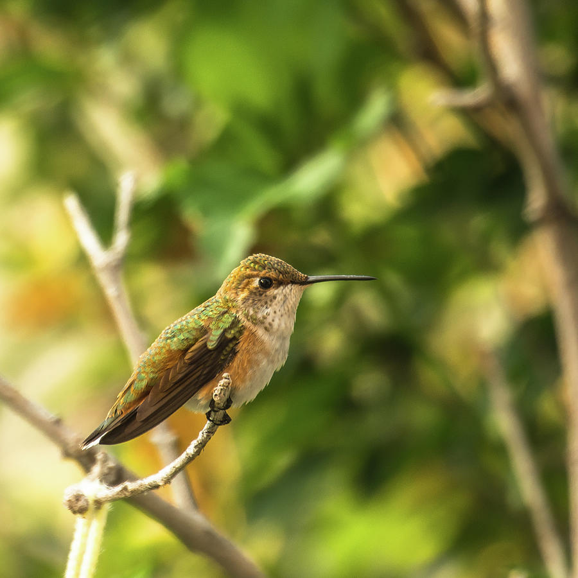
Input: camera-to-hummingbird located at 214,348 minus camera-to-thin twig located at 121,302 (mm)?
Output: -93 millimetres
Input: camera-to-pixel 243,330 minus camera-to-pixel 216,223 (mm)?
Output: -190 millimetres
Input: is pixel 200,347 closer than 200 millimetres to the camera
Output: no
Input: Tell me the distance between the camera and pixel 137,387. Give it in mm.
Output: 296 millimetres
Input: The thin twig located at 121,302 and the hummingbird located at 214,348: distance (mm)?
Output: 100 millimetres
